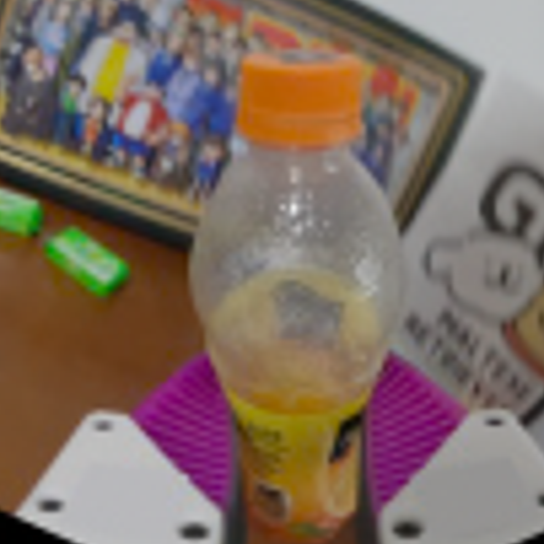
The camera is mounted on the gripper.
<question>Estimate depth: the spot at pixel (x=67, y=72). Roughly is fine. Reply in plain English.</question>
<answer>Seen from the camera, the spot at pixel (x=67, y=72) lies at a depth of 0.47 metres.</answer>
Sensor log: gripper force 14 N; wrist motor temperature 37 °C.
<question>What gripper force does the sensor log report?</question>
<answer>The reported gripper force is 14 N.</answer>
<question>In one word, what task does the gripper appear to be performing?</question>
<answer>Grasping</answer>
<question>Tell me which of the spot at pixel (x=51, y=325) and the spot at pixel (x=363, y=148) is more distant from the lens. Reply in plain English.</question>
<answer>Comparing the spot at pixel (x=363, y=148) and the spot at pixel (x=51, y=325), the more distant object is the spot at pixel (x=363, y=148).</answer>
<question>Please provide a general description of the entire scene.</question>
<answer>A clear plastic bottle with an orange cap and a yellow label stands between two purple ribbed gripper fingers with white mounting plates. Behind it, a framed picture of a crowd of people and two small green items are visible on a brown surface. To the right is a white sheet or panel bearing a cartoon animal and printed lettering.</answer>
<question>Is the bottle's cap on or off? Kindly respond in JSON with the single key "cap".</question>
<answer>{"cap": "on"}</answer>
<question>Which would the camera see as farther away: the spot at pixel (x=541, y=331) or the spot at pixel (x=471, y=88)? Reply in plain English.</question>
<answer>Checking the spot at pixel (x=541, y=331) against the spot at pixel (x=471, y=88), the farther from the camera turns out to be the spot at pixel (x=471, y=88).</answer>
